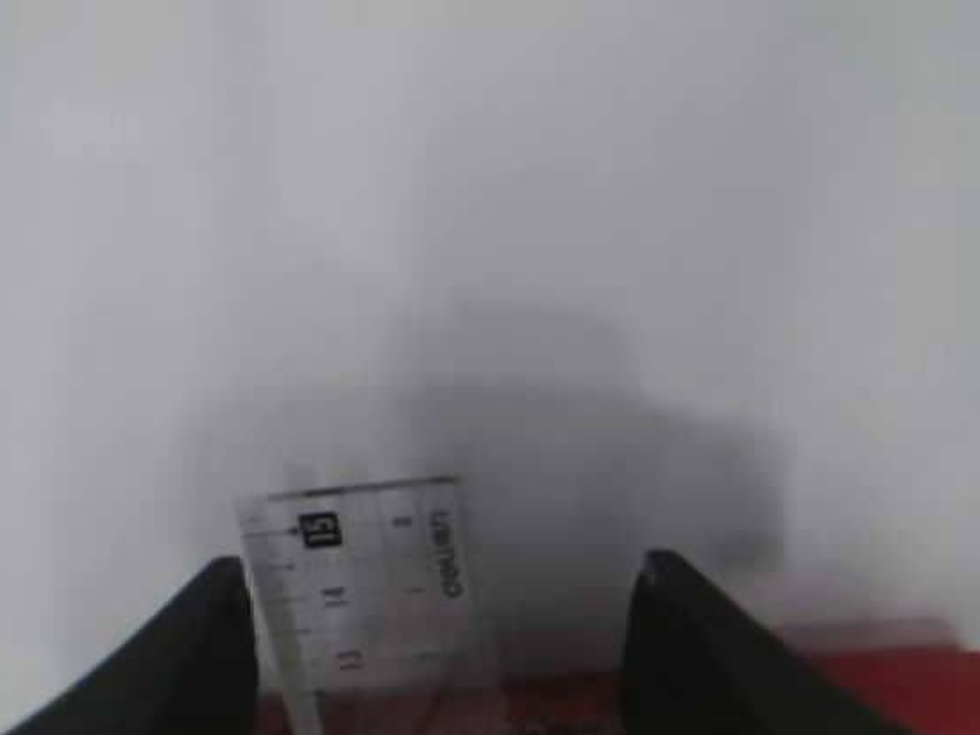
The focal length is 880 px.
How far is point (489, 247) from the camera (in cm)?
11.9
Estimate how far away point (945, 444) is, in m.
0.119
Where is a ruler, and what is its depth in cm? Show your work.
Pixel: (371, 599)
Endpoints: (284, 702), (494, 654)
Apparent size = sqrt((494 - 284)**2 + (702 - 654)**2) = 215 px
Real size ~ 3.0 cm
Distance from the camera = focal length * real size / apparent size = 880 * 3.0 / 215 = 12.3 cm
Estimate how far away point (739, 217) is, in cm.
11.5
